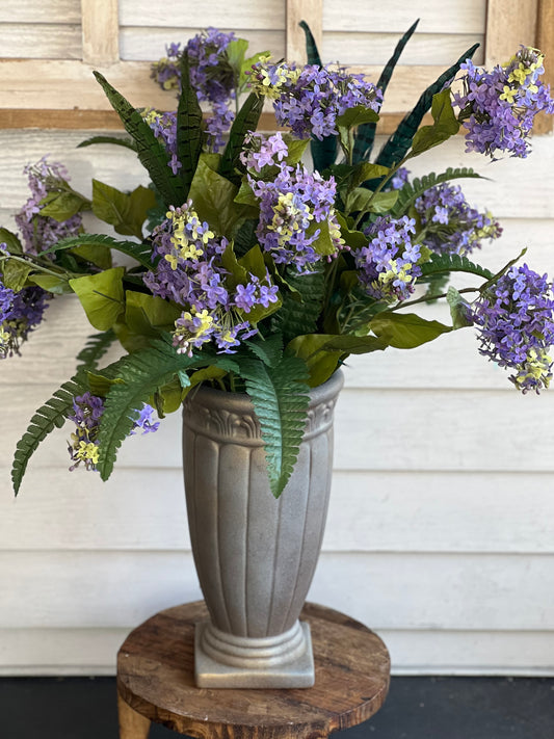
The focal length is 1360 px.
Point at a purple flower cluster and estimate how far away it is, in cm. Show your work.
Position in the image: (203, 284)
Endpoints: (166, 215), (237, 345)
Span in the image = sqrt((237 - 166)^2 + (345 - 215)^2) = 148 px
Actual span ≈ 13.1 cm
Depth = focal length * actual span / span in the image = 1360 * 13.1 / 148 = 120.4 cm
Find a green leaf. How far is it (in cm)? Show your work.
Position in the image: (188, 128)
Endpoints: (184, 201), (185, 51)
Span in the image = sqrt((185 - 184)^2 + (201 - 51)^2) = 150 px
Actual span ≈ 14.5 cm
Depth = focal length * actual span / span in the image = 1360 * 14.5 / 150 = 131.5 cm
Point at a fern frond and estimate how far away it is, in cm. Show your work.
Position in the image: (279, 412)
Endpoints: (275, 365), (278, 497)
Span in the image = sqrt((278 - 275)^2 + (497 - 365)^2) = 132 px
Actual span ≈ 11.9 cm
Depth = focal length * actual span / span in the image = 1360 * 11.9 / 132 = 122.6 cm
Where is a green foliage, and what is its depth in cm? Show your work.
Position in the image: (57, 406)
Endpoints: (14, 492), (107, 332)
Span in the image = sqrt((107 - 14)^2 + (492 - 332)^2) = 185 px
Actual span ≈ 17.8 cm
Depth = focal length * actual span / span in the image = 1360 * 17.8 / 185 = 130.9 cm
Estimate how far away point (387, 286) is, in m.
1.25
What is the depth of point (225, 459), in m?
1.35
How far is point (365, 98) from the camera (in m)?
1.26
